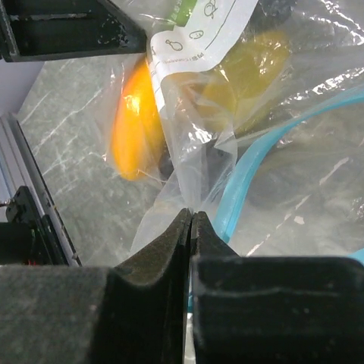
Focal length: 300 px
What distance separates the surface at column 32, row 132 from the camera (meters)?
0.550 meters
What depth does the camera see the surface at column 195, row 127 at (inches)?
7.5 inches
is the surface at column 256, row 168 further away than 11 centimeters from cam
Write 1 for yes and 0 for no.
1
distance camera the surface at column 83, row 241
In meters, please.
0.418 meters
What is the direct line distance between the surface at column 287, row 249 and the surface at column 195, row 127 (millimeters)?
136 millimeters
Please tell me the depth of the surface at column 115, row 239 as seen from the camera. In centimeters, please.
38.0 centimeters
